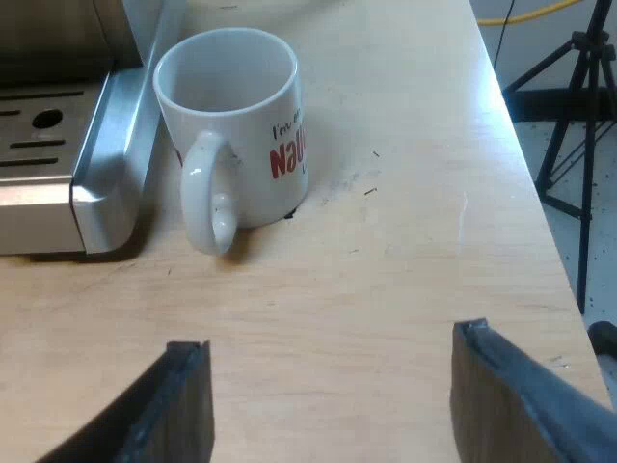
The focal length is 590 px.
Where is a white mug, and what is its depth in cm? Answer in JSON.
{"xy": [236, 130], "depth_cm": 31.5}
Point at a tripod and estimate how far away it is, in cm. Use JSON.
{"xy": [589, 125], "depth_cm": 116.5}
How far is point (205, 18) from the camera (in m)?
0.537
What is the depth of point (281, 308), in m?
0.341
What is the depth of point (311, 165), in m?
0.414
